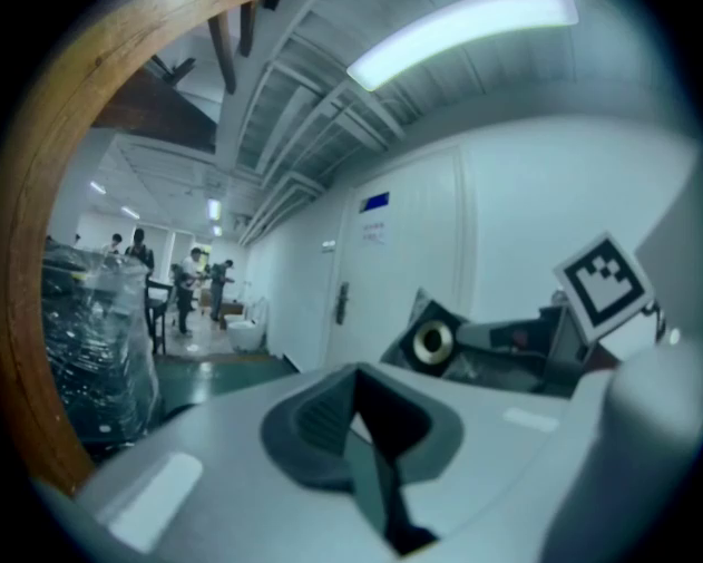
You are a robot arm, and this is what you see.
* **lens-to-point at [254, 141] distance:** 1.42 m
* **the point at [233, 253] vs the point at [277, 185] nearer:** the point at [277, 185]
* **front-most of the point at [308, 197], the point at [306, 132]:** the point at [306, 132]
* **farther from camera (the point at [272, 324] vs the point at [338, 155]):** the point at [272, 324]
